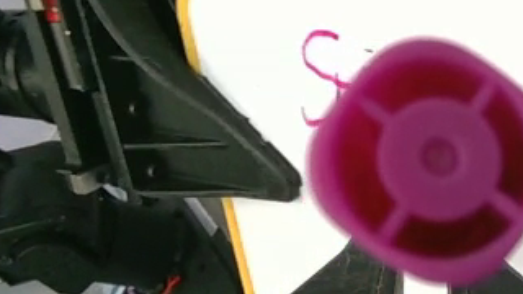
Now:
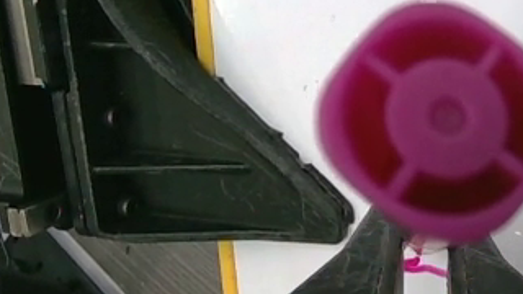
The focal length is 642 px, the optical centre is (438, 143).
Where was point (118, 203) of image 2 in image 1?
[146, 169]
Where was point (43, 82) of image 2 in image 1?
[82, 87]
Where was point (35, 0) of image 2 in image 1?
[68, 32]
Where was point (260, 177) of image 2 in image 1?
[232, 151]
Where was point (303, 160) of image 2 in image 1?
[263, 139]
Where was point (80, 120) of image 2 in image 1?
[110, 112]
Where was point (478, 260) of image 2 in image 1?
on the gripper
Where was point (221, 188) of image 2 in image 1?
[209, 158]
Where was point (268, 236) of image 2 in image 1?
[242, 194]
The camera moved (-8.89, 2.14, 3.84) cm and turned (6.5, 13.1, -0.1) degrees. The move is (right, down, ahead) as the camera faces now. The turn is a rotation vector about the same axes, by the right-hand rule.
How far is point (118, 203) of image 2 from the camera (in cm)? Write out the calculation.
Same point in image 1: (146, 169)
Lens distortion: small
With the camera's turn undone = (146, 169) rotated by (-6.5, -13.1, 0.1) degrees = (-61, 252)
Shift in x = -61 - 118 = -179 px
Pixels from centre = -61 - 438 = -499 px
Depth = (focal length * move right - pixels from centre * move ahead) / shift = (642 * (-8.89) - (-499) * 3.84) / (-179) = (-5707.38 - (-1916.16)) / (-179) = -3791.22 / (-179) = 21.2 cm
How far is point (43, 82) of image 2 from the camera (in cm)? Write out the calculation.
Same point in image 1: (82, 87)
Lens distortion: too large to triangulate
Depth by eye: about 18.5 cm
